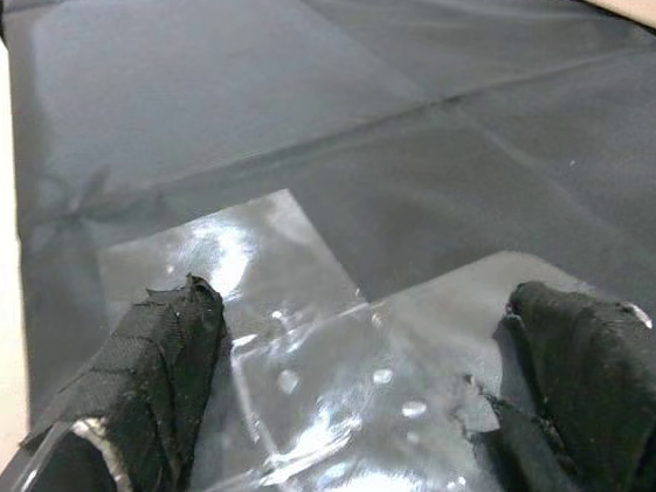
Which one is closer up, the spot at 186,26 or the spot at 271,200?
spot at 271,200
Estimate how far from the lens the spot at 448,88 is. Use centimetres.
19.8
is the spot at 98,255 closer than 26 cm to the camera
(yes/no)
Yes
